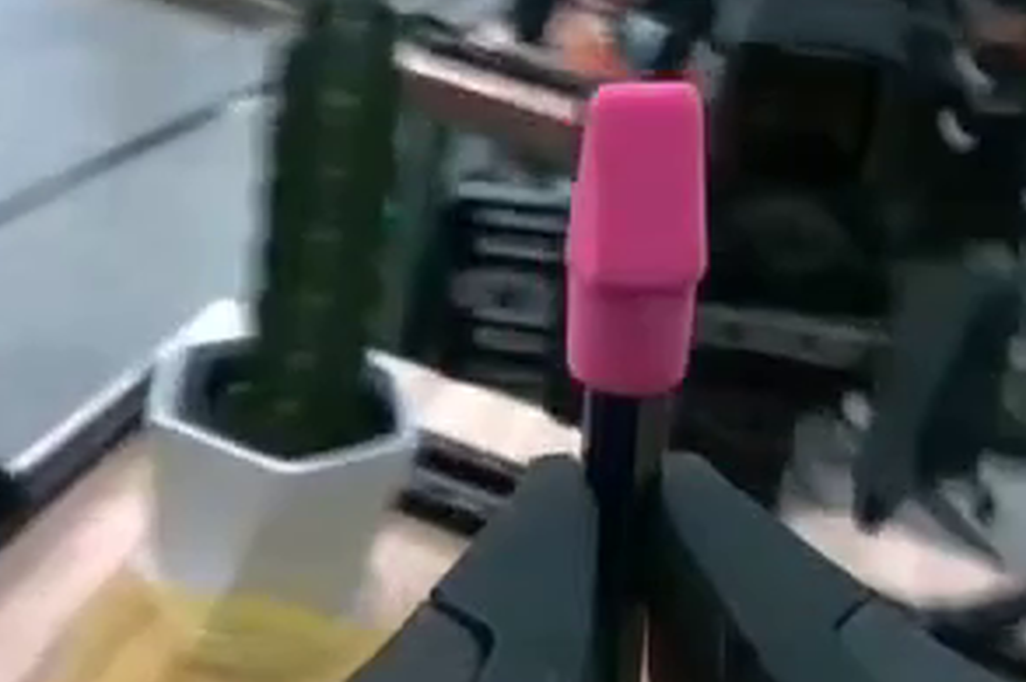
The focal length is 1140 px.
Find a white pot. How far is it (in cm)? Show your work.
Pixel: (260, 519)
Endpoints: (151, 454), (397, 489)
Apparent span = sqrt((397 - 151)^2 + (489 - 454)^2) = 248 px
Physical span ≈ 12.0 cm
Distance = focal length * physical span / apparent span = 1140 * 12.0 / 248 = 55.2 cm
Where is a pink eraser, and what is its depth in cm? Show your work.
Pixel: (635, 215)
Endpoints: (637, 85), (637, 393)
Apparent span = 393 - 85 = 308 px
Physical span ≈ 2.5 cm
Distance = focal length * physical span / apparent span = 1140 * 2.5 / 308 = 9.3 cm
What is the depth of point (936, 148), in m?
0.295
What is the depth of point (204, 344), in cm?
60.4
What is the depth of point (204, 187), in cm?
320.4
